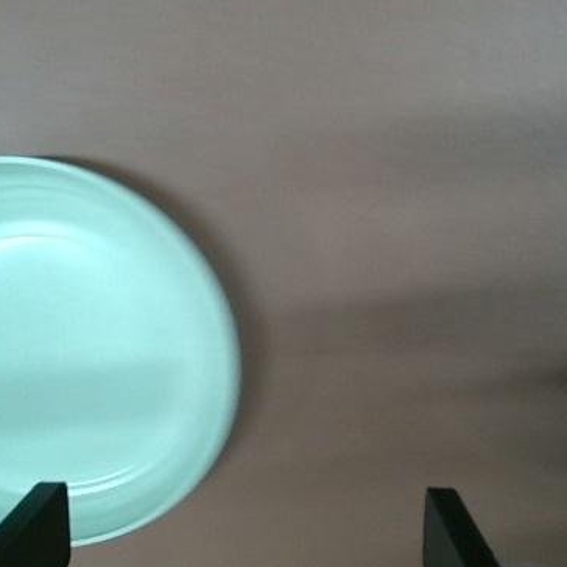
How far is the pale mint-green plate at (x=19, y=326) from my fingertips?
Roughly 19.3 cm.
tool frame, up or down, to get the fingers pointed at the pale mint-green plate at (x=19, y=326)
Up.
